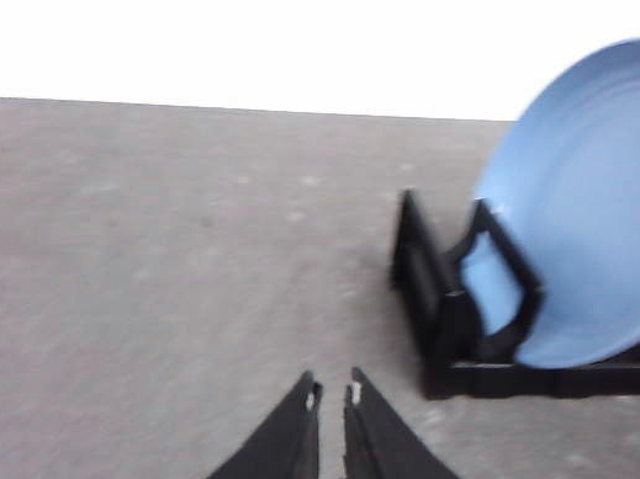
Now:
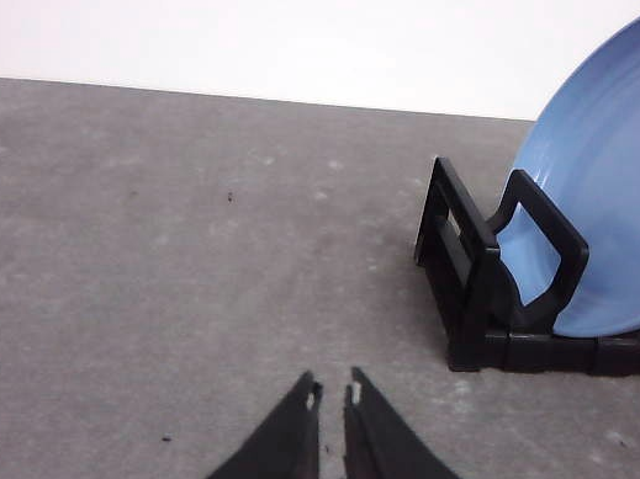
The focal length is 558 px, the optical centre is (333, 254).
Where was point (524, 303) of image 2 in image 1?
[490, 333]
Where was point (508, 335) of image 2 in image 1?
[475, 365]
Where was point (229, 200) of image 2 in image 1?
[207, 225]
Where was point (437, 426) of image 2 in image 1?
hidden
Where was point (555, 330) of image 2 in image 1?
[519, 360]
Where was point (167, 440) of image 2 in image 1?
out of view
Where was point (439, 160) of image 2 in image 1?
[408, 192]
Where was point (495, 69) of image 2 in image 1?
[463, 75]
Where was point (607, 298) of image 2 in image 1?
[566, 325]
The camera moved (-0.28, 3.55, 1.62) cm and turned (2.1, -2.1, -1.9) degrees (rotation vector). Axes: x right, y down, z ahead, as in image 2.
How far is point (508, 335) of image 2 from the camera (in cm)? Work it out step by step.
In image 1: (475, 365)
Lens distortion: small
Corrected for the turn = (475, 365) rotated by (-2.1, 2.1, 1.9) degrees = (494, 393)
Disparity in y = 393 - 335 = 58 px
Pixels from centre = 393 - 254 = 139 px
Depth = (focal length * move down - pixels from centre * move ahead) / disparity = (558 * 3.55 - 139 * 1.62) / 58 = (1980.9 - 225.18) / 58 = 1755.72 / 58 = 30.3 cm
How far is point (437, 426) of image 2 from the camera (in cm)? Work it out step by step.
In image 1: hidden, so can't triangulate
Estimated depth ≈ 27.6 cm
